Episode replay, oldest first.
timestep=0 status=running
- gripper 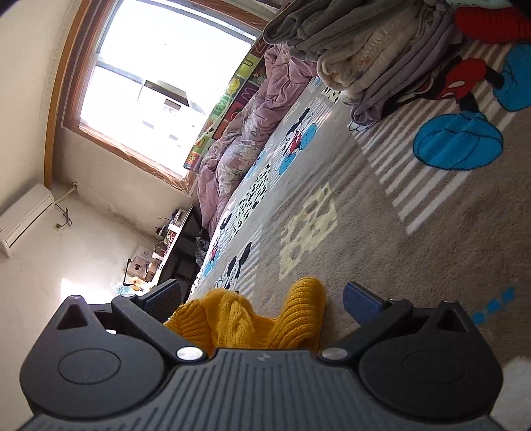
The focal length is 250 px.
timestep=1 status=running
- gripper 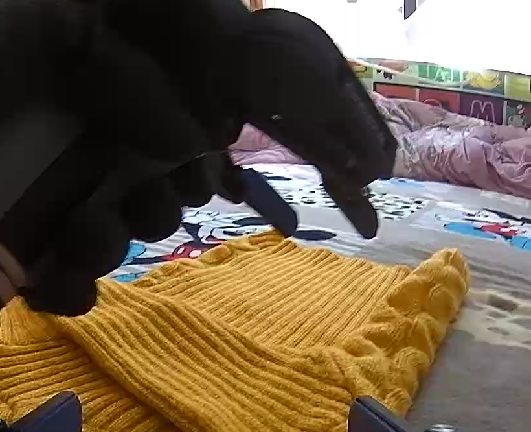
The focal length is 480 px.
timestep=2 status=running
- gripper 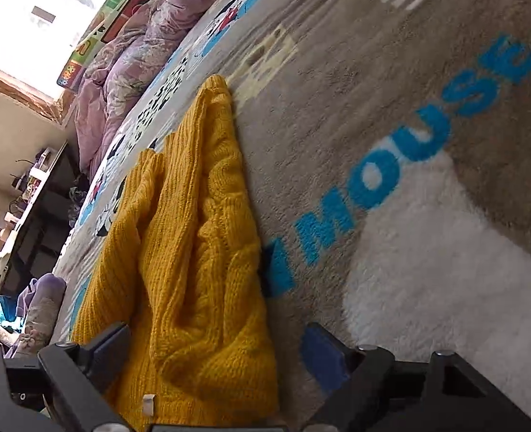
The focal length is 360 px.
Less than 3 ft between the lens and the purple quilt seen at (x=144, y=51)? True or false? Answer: False
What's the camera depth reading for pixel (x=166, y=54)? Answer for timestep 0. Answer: 4.9 ft
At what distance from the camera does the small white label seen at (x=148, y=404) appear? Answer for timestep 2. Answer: 0.5 ft
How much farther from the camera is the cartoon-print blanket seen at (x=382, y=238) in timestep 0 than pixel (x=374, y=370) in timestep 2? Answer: 0.5 ft
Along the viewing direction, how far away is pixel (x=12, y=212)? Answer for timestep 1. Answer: 0.4 ft
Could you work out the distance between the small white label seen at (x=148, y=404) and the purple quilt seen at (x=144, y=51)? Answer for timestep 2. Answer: 4.8 ft
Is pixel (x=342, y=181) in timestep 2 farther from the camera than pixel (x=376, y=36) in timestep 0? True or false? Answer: False
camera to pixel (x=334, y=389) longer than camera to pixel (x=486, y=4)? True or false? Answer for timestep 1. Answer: False
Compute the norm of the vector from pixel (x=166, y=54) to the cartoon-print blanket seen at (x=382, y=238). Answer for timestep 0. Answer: 6.7 ft
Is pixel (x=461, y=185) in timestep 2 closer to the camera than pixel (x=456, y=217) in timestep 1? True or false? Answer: True
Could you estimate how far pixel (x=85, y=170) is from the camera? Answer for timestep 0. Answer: 6.7 ft
